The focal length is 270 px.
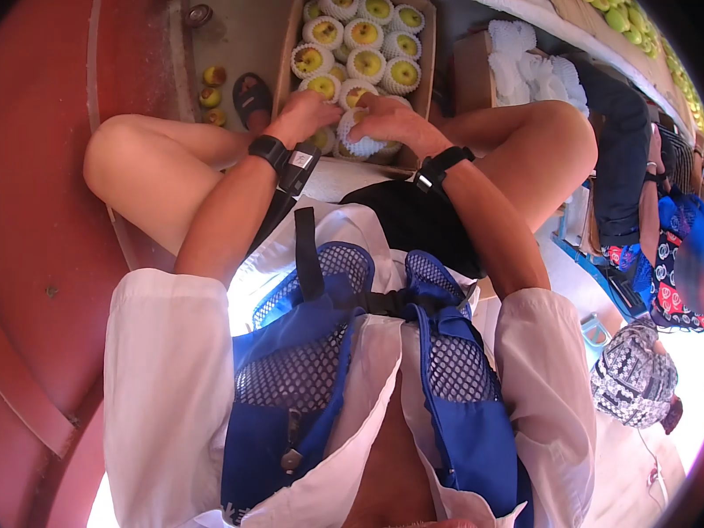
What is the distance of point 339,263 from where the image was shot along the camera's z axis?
34.8 centimetres

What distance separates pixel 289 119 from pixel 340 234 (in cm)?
18.5

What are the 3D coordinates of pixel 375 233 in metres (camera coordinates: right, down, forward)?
(0.034, -0.044, 0.383)

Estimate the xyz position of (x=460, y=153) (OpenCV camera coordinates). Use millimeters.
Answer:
(140, -141, 305)

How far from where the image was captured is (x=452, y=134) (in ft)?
1.478

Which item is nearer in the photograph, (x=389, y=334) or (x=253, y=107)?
(x=389, y=334)

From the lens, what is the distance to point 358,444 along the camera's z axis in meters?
0.108

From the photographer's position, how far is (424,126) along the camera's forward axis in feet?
0.978

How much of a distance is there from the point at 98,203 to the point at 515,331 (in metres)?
0.567

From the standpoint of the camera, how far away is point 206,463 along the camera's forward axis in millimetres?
139

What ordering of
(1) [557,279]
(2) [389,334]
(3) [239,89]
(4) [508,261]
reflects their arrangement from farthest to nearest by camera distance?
(1) [557,279] → (3) [239,89] → (4) [508,261] → (2) [389,334]

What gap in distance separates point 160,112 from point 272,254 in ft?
1.533

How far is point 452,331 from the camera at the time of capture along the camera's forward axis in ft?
0.780

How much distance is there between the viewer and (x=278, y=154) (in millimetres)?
326

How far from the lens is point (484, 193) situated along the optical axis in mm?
284

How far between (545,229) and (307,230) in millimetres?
915

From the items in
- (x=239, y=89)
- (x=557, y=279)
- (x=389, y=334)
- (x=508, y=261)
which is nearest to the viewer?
(x=389, y=334)

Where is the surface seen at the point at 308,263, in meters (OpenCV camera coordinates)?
(-0.056, -0.001, 0.343)

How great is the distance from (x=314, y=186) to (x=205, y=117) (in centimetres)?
36.1

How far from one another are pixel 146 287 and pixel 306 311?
0.528 feet

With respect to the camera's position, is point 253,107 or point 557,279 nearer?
point 253,107

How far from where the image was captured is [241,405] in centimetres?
18.4
